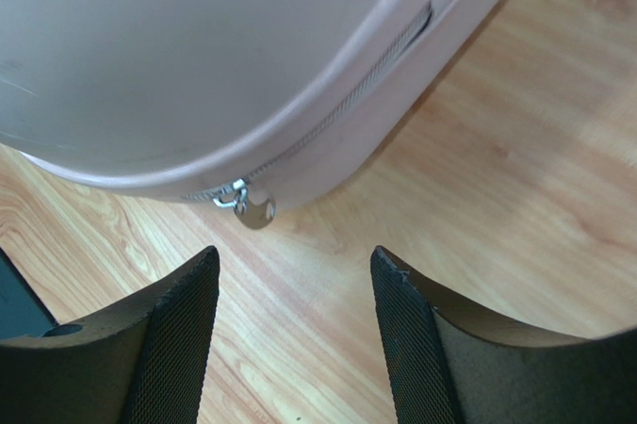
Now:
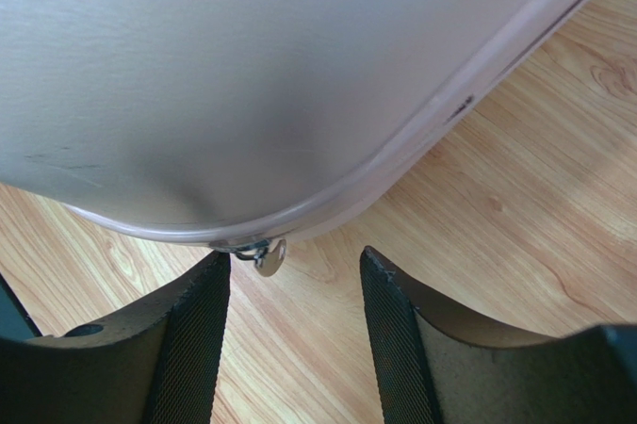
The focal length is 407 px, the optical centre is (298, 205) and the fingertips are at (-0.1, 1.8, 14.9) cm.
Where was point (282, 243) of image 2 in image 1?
[271, 201]
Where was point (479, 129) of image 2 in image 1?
[474, 79]
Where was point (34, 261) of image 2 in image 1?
[57, 268]
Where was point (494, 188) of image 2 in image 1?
[498, 136]
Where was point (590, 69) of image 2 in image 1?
out of view
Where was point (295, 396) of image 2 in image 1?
[316, 371]
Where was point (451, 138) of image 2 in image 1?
[446, 91]
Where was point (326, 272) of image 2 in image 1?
[334, 243]
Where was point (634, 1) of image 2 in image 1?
out of view
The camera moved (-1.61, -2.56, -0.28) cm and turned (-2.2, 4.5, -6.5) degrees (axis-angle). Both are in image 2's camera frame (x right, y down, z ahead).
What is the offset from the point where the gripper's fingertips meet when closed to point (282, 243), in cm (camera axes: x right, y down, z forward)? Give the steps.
In image 1: (271, 201)
Lens distortion: small
Corrected for the turn = (271, 201) rotated by (2.2, -4.5, 6.5) degrees = (240, 180)
Parallax in y = 180 - 243 = -63 px
Pixels from centre = 180 - 205 = -25 px
Depth = (focal length · move down - pixels from centre · move ahead) / parallax = (407 · (-2.56) - (-25) · (-0.28)) / (-63) = (-1041.92 - 7) / (-63) = -1048.92 / (-63) = 16.6 cm
Right of the camera = (x - centre x) · depth / focal length = (282 - 298) · 16.6 / 407 = -0.7 cm
Down from the camera = (y - centre y) · depth / focal length = (243 - 205) · 16.6 / 407 = 1.5 cm
Offset = (right, down, depth) - fingertips = (-0.7, 1.5, 16.6) - (-0.1, 1.8, 14.9) = (-0.6, -0.3, 1.7) cm
Would the fingertips close on that exact spot? maybe
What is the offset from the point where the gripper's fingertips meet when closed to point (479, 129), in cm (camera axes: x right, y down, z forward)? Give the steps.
In image 1: (474, 79)
Lens distortion: small
Corrected for the turn = (474, 79) rotated by (2.2, -4.5, 6.5) degrees = (453, 85)
Parallax in y = 85 - 129 = -44 px
Pixels from centre = 85 - 205 = -120 px
Depth = (focal length · move down - pixels from centre · move ahead) / parallax = (407 · (-2.56) - (-120) · (-0.28)) / (-44) = (-1041.92 - 33.6) / (-44) = -1075.52 / (-44) = 24.4 cm
Right of the camera = (x - centre x) · depth / focal length = (479 - 298) · 24.4 / 407 = 10.9 cm
Down from the camera = (y - centre y) · depth / focal length = (129 - 205) · 24.4 / 407 = -4.6 cm
Offset = (right, down, depth) - fingertips = (10.9, -4.6, 24.4) - (-0.1, 1.8, 14.9) = (11.0, -6.4, 9.5) cm
Would the fingertips close on that exact spot? no
